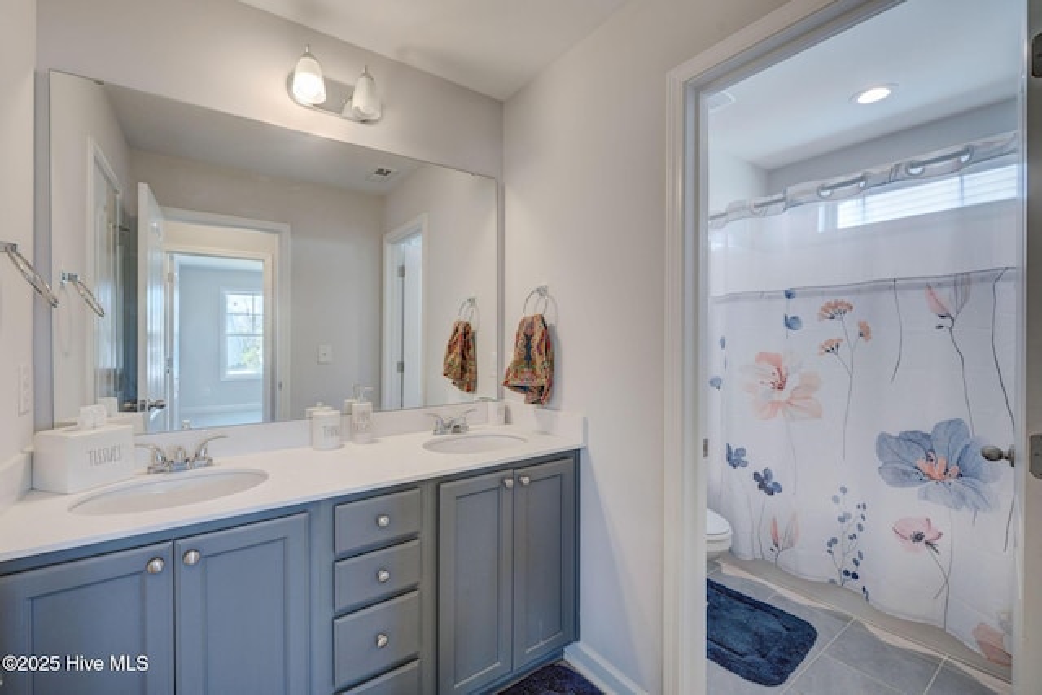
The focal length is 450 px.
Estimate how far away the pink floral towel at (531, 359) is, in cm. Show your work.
Edge pixels: (543, 315), (525, 400)
Actual size ≈ 36.9 cm
Size in pixels = √((543 - 525)² + (400 - 315)²) = 87 px
Depth = focal length × actual size / size in pixels = 450 × 36.9 / 87 = 190.9 cm
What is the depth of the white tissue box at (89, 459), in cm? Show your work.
Edge pixels: (31, 464), (134, 455)
Actual size ≈ 26.6 cm
Size in pixels = √((134 - 31)² + (464 - 455)²) = 103 px
Depth = focal length × actual size / size in pixels = 450 × 26.6 / 103 = 116.2 cm
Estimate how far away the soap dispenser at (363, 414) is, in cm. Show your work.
Edge pixels: (361, 386), (362, 443)
Actual size ≈ 22.3 cm
Size in pixels = √((362 - 361)² + (443 - 386)²) = 57 px
Depth = focal length × actual size / size in pixels = 450 × 22.3 / 57 = 176.1 cm
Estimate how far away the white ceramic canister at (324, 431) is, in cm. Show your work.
Edge pixels: (326, 407), (326, 450)
Actual size ≈ 15.7 cm
Size in pixels = 450 - 407 = 43 px
Depth = focal length × actual size / size in pixels = 450 × 15.7 / 43 = 164.3 cm
